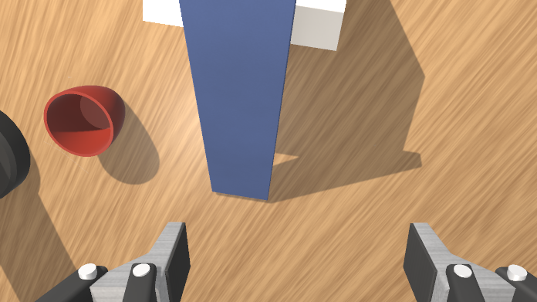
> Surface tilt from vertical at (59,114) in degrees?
8
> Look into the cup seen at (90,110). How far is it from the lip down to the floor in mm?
33
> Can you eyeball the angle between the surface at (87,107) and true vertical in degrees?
90
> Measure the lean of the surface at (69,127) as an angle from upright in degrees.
11
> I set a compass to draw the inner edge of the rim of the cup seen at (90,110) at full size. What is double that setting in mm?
45
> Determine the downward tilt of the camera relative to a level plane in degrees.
64
